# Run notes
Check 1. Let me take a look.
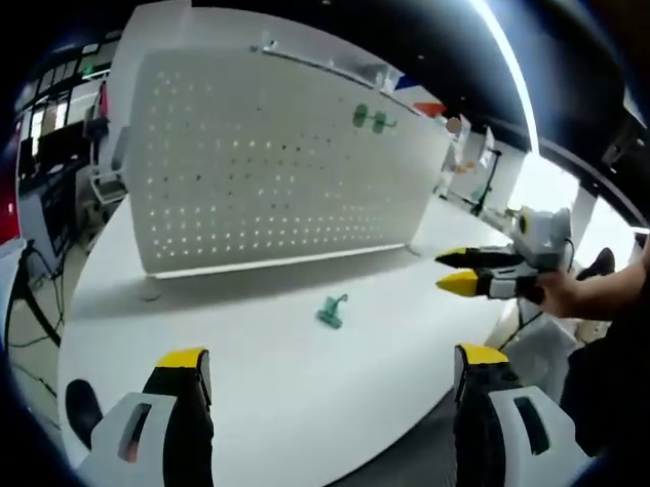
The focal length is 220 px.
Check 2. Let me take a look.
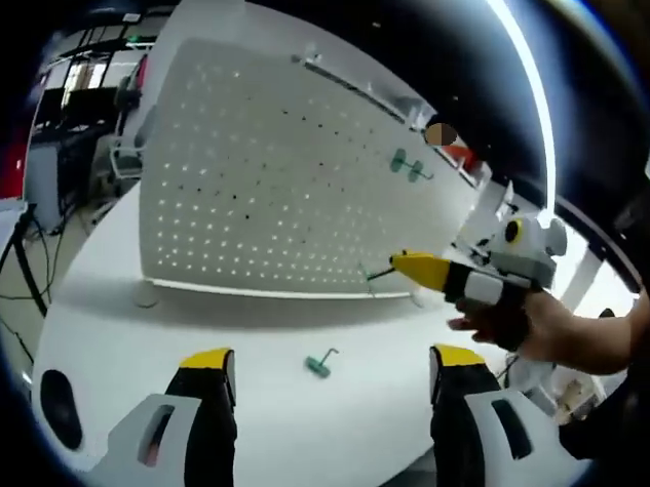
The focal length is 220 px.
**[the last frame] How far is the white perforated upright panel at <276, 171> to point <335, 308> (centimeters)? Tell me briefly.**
Estimated: 30.1 centimeters.

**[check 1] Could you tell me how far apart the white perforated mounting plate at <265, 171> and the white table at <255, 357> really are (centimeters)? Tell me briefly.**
Close to 27.2 centimeters.

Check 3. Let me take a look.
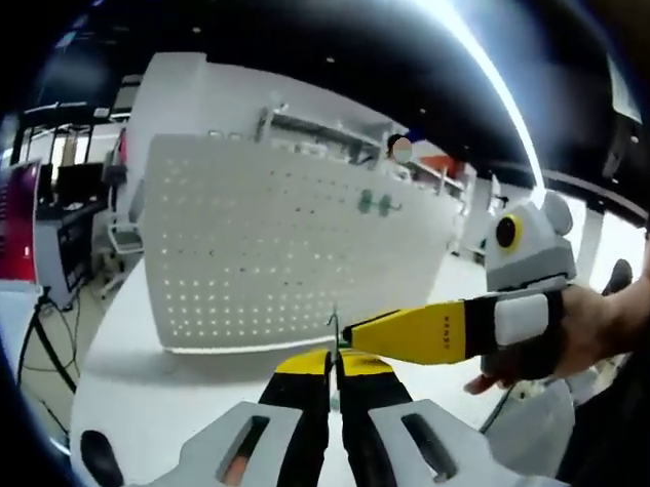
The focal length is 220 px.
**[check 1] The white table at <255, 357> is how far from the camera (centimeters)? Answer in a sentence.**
It's roughly 25.1 centimeters from the lens.

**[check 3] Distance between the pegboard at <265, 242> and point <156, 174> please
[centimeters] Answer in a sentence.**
It's about 20.0 centimeters.

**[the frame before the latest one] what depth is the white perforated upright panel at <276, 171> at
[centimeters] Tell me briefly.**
Depth: 27.8 centimeters.

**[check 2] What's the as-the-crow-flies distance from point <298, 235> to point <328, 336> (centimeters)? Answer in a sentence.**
That's roughly 18.9 centimeters.

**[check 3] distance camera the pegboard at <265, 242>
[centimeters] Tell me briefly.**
33.2 centimeters from the camera.

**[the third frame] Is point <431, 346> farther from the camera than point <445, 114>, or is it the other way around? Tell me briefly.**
Point <445, 114>.

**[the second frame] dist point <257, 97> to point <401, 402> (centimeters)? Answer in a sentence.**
It comes to 49.8 centimeters.

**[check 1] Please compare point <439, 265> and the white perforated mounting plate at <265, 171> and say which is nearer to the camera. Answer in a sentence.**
The white perforated mounting plate at <265, 171> is closer to the camera.

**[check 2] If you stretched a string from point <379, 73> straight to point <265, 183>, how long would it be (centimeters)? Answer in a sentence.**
That's roughly 324.2 centimeters.

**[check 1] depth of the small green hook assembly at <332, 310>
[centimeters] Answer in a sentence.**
I'd estimate 35.1 centimeters.

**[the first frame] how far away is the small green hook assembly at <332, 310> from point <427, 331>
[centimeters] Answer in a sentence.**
I'd say 19.2 centimeters.

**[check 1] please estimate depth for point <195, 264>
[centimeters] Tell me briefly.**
Roughly 33.7 centimeters.

